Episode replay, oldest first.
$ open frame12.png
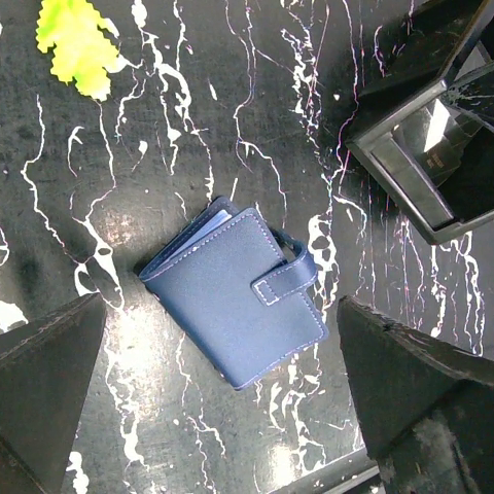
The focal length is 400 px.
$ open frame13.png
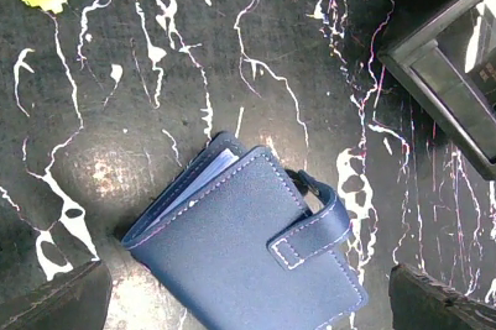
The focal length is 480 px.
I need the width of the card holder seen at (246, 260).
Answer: 0.11 meters
